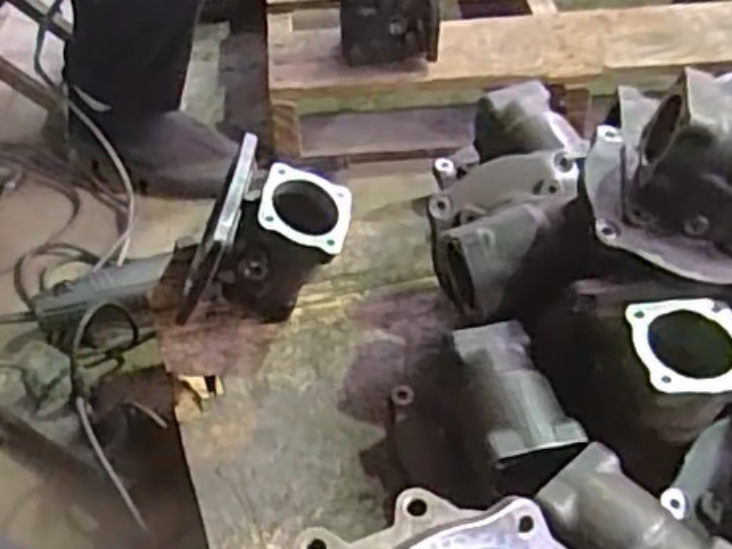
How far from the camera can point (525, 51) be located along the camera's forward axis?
1.222 m

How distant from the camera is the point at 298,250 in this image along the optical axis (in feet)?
2.562

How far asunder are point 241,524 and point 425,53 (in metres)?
0.696

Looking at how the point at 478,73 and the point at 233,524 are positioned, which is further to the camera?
the point at 478,73

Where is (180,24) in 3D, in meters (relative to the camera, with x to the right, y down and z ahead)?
(-0.197, -0.262, 0.979)

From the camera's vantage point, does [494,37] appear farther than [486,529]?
Yes

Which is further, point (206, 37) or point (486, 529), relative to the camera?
point (206, 37)

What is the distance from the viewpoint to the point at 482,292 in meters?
0.758

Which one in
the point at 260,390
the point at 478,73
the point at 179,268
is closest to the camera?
the point at 260,390

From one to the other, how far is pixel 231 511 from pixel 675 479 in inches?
13.46

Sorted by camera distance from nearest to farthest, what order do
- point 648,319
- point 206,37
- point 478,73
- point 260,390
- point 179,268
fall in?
point 648,319
point 260,390
point 179,268
point 478,73
point 206,37

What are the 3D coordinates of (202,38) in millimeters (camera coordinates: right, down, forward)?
(-257, -366, 1452)

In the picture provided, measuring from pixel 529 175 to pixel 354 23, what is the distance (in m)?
0.399

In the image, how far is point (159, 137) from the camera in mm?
1169

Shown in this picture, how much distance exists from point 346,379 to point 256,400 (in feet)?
0.271

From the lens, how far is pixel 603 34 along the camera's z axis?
1271mm

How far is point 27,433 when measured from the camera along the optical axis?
912 mm

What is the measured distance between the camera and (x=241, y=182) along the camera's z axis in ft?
2.568

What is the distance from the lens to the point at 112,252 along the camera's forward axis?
3.553ft

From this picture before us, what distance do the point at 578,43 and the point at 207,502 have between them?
31.62 inches

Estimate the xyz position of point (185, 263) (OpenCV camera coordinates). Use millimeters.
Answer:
(-182, -11, 913)

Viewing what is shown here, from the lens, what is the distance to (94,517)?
884 mm

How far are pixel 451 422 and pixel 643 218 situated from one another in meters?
0.223
